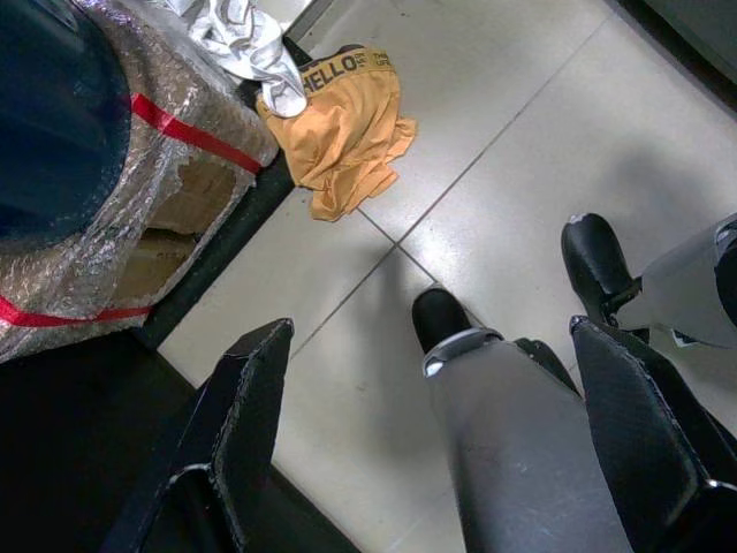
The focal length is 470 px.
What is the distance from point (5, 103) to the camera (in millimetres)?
268

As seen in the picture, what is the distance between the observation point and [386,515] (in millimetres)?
657

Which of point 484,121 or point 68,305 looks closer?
point 68,305

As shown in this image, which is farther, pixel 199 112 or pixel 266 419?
pixel 199 112

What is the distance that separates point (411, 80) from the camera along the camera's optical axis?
610 mm

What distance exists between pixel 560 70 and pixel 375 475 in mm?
599

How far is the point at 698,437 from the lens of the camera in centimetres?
6.9

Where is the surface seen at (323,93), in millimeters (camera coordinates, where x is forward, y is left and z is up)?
(557, 59, 228)

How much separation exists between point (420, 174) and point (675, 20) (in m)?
0.334

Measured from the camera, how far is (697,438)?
6.9cm

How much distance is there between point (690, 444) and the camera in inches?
2.67

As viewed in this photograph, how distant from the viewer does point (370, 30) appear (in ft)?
1.993

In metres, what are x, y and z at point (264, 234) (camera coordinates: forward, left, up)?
(0.642, 0.148, 0.067)

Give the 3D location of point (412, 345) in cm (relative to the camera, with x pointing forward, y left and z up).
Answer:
(64.1, -5.7, -8.6)

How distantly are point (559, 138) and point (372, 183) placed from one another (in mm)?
252

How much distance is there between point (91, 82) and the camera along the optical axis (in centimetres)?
33.3

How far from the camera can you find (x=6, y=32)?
0.259 m

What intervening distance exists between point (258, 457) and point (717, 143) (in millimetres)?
717

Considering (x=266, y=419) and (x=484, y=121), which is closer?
(x=266, y=419)

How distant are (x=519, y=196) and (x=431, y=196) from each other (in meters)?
0.117

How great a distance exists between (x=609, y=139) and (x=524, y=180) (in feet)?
0.394

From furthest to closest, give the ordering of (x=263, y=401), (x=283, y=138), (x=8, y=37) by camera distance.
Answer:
1. (x=283, y=138)
2. (x=8, y=37)
3. (x=263, y=401)

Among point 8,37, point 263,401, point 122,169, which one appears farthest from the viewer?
point 122,169
